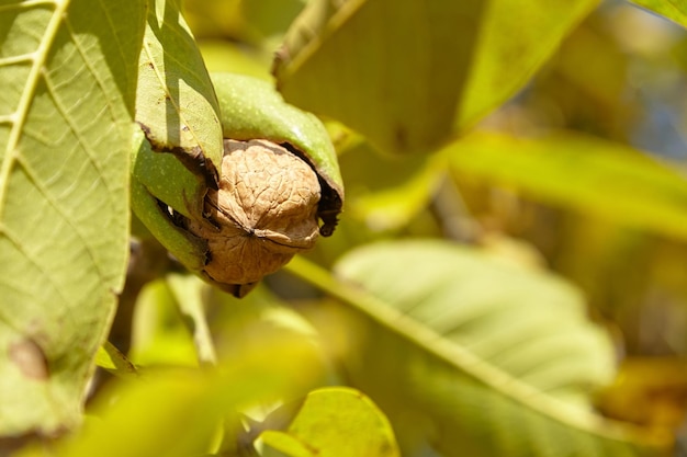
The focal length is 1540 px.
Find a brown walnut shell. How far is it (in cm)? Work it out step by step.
Position in the image: (258, 213)
Opposite edges: (228, 289), (283, 147)
Size in the image = sqrt((283 - 228)^2 + (289 - 147)^2) = 152 px
Real size: about 3.5 cm
Depth = focal length * real size / size in the image = 1540 * 3.5 / 152 = 35.5 cm
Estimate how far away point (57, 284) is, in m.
0.324
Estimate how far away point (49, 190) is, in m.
0.329
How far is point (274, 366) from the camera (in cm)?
29.4
